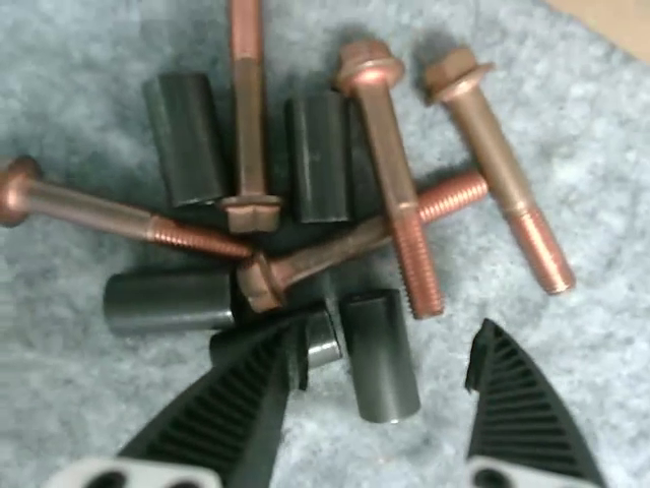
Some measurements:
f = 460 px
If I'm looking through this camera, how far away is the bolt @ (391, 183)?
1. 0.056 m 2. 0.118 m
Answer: 2. 0.118 m
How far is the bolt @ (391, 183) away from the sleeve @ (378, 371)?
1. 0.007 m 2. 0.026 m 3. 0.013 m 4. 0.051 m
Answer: 4. 0.051 m
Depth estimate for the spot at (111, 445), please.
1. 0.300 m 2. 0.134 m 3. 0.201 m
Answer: 2. 0.134 m
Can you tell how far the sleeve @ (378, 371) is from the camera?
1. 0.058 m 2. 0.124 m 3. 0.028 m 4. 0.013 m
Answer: 2. 0.124 m
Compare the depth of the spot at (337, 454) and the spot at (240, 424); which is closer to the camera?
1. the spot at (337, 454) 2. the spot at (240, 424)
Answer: 2. the spot at (240, 424)
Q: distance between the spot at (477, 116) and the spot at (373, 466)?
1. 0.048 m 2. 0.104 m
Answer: 2. 0.104 m
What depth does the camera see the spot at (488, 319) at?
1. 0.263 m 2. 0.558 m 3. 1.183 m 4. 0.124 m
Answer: 4. 0.124 m
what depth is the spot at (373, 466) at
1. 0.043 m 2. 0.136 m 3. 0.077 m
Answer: 2. 0.136 m
